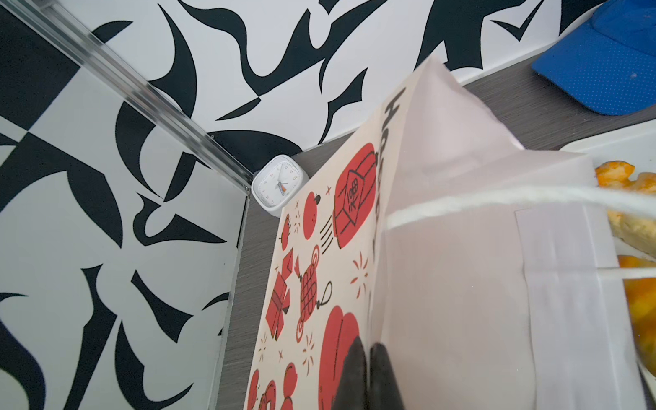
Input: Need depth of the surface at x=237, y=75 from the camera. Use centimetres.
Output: About 49.9 cm from the camera.
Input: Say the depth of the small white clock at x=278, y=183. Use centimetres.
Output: It's 50.8 cm away.
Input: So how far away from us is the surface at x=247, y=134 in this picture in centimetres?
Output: Close to 59.6 cm.
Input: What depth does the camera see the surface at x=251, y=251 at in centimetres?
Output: It's 51.7 cm away.
